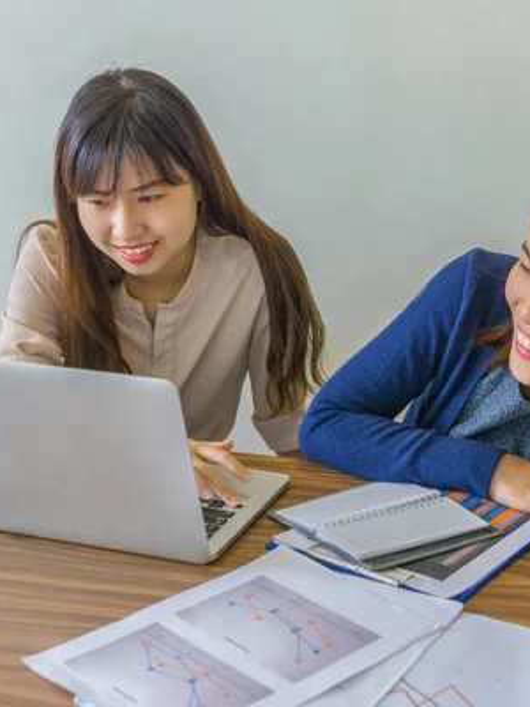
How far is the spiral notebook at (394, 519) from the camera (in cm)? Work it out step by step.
Edges: (272, 514), (490, 525)
True size ~ 24.6 cm
Apparent size = sqrt((490 - 272)**2 + (525 - 514)**2) = 218 px
Focal length ~ 1060 px
Depth = focal length * true size / apparent size = 1060 * 24.6 / 218 = 119.6 cm
